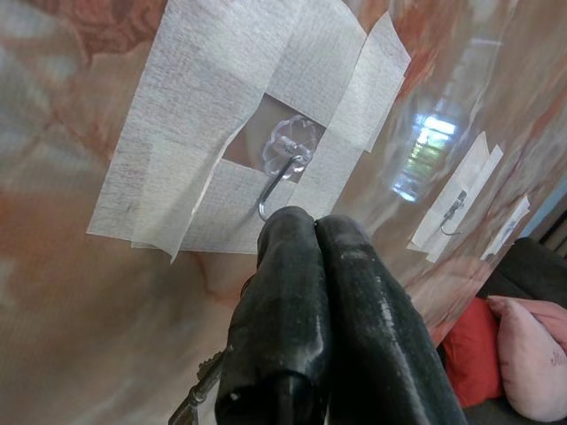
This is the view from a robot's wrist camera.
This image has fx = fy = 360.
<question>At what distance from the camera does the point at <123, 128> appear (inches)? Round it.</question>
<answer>~3 inches</answer>
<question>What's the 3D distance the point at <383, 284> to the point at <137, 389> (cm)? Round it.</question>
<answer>~12 centimetres</answer>
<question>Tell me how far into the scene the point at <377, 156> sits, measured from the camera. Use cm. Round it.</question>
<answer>~17 centimetres</answer>
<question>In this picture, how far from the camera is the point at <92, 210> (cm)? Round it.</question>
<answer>~9 centimetres</answer>
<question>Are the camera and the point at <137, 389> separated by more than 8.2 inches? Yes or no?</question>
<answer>no</answer>
